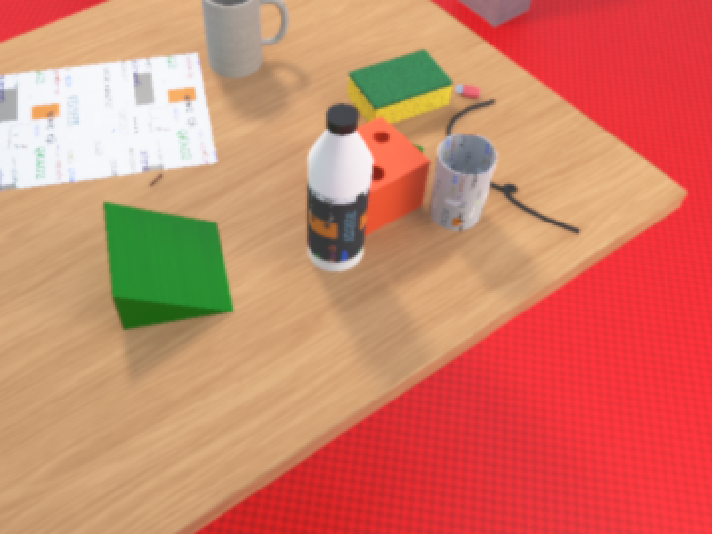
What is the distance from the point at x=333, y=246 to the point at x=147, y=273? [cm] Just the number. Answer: 19.5
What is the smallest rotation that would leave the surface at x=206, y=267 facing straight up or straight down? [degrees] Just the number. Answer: 28
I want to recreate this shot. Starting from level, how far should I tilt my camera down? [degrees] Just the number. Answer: 52
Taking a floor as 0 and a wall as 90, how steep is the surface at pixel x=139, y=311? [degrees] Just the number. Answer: 90
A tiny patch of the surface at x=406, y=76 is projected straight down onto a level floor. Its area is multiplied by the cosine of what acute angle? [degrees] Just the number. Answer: 0
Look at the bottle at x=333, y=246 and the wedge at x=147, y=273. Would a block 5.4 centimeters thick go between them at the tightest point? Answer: yes
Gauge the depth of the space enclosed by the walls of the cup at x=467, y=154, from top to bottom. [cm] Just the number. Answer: 8.9
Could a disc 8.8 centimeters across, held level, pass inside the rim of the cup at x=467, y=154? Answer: no
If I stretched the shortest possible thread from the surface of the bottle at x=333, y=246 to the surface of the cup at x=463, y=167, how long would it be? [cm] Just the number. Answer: 8.6
